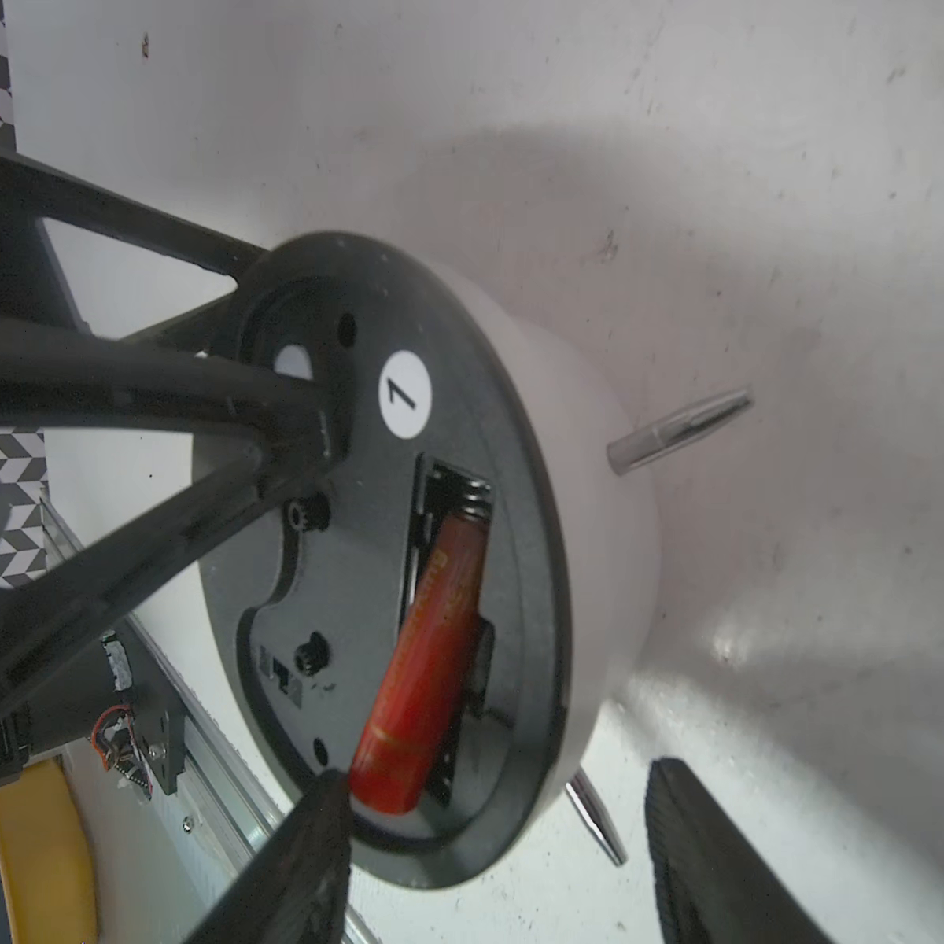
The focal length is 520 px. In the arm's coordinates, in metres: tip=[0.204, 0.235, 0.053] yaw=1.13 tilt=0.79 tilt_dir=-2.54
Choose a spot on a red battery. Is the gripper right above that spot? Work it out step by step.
Red battery: pixel (426, 654)
Spot straight below the gripper: (467, 793)
Error right in the image: about -0.003 m
Error up in the image: about 0.025 m
Image right, in the arm's axes = (cos(yaw), sin(yaw)) = (cos(1.13), sin(1.13)) = (0.427, 0.904)
Image up, in the arm's axes = (-sin(yaw), cos(yaw)) = (-0.904, 0.427)
Move = error right * image right + error up * image up = -0.003 * (0.427, 0.904) + 0.025 * (-0.904, 0.427) = (-0.024, 0.008) m
Goal = tip + move = (0.204, 0.235) + (-0.024, 0.008) = (0.180, 0.243) m
Length of the move = sqrt((-0.024)^2 + 0.008^2) = 0.025 m
Lined up (within 0.02 m)? 0.025 >= 0.02, so no
